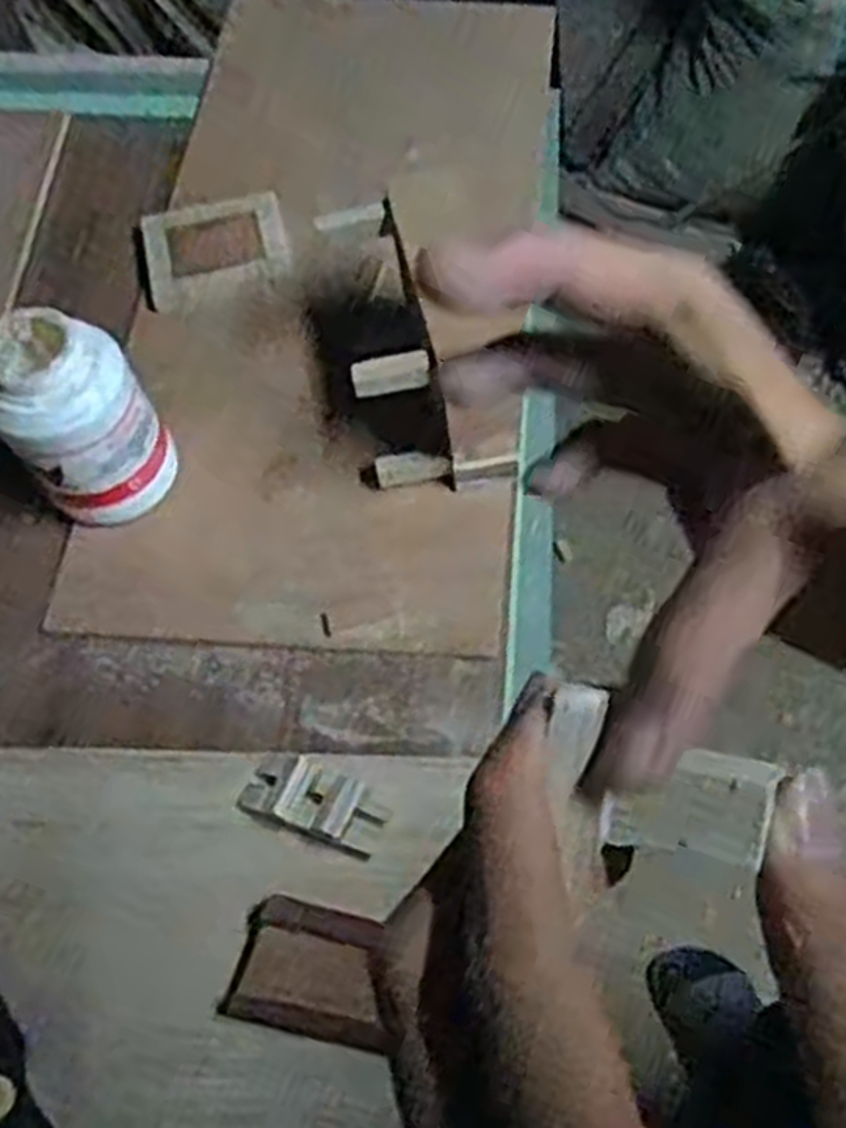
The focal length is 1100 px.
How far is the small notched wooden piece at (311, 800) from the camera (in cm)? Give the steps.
Endpoints: (253, 774), (385, 827)
Actual span ≈ 9.3 cm
Apparent span = √((385 - 253)² + (827 - 774)²) = 142 px
Depth = focal length × actual span / apparent span = 1100 × 9.3 / 142 = 72.0 cm
